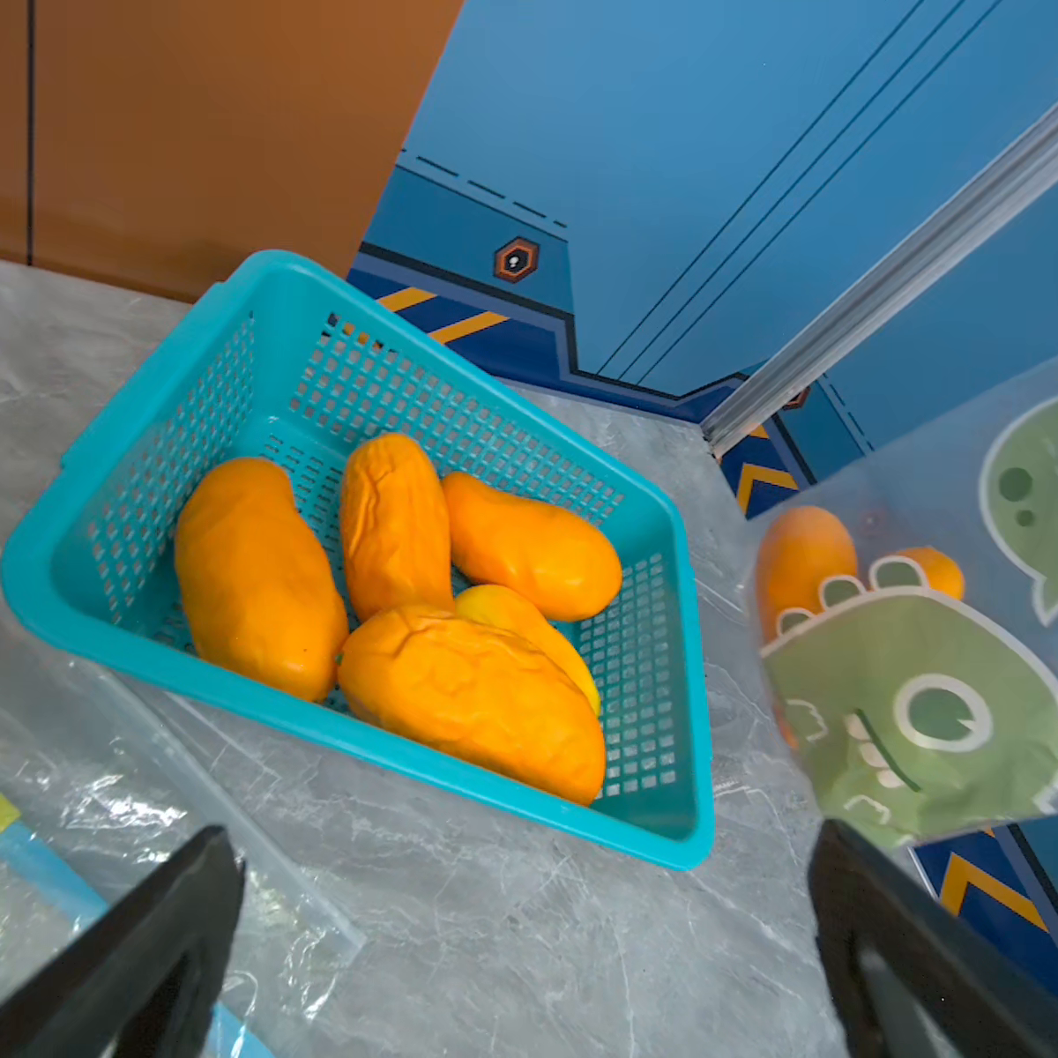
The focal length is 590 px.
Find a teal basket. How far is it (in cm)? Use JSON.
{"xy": [291, 368], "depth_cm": 40.3}
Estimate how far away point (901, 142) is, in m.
0.564
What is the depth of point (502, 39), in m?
0.382
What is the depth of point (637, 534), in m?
0.484
